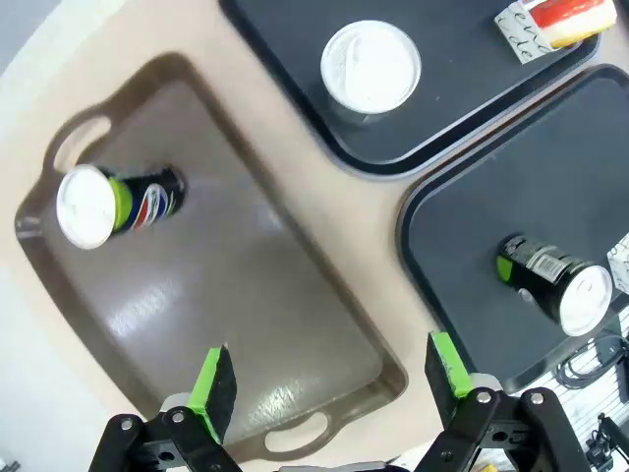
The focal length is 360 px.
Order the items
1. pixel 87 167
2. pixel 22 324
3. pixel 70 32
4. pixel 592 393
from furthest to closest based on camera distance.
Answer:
pixel 592 393 > pixel 22 324 > pixel 70 32 > pixel 87 167

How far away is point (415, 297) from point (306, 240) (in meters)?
0.116

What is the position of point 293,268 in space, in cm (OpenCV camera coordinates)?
(-1.8, 2.5, 31.9)

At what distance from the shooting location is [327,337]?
334 millimetres

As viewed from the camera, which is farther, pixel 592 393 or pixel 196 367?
pixel 592 393

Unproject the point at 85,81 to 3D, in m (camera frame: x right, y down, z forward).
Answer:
(-0.237, -0.165, 0.290)

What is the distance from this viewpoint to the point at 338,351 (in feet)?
1.107

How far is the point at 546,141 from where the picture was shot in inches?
11.08

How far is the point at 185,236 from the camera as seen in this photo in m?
0.317

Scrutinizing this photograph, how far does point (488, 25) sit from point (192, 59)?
0.276m

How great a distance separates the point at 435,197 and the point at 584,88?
0.681 ft

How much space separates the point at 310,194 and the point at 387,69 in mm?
151

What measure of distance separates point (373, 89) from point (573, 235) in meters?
0.279

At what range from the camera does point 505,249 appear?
0.958 feet

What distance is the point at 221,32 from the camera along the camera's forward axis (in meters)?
0.276

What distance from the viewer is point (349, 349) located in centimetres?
33.6

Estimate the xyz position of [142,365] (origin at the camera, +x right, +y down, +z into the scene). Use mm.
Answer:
(-195, 142, 358)

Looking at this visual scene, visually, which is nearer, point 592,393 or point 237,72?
point 237,72

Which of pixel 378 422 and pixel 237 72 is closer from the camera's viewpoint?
pixel 237 72

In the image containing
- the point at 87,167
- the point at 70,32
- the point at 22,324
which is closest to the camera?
the point at 87,167

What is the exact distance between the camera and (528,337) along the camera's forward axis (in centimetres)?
32.9

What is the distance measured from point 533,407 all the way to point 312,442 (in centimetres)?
31.4

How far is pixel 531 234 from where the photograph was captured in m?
0.303
